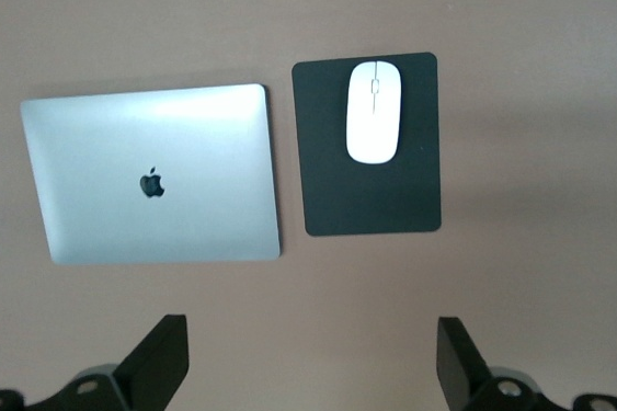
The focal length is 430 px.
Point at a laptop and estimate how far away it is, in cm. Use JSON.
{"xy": [149, 175], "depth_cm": 51.5}
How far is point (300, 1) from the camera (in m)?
0.47
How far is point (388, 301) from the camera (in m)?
0.53
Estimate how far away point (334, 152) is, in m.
0.50
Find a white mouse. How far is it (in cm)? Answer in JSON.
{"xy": [375, 80], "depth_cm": 46.0}
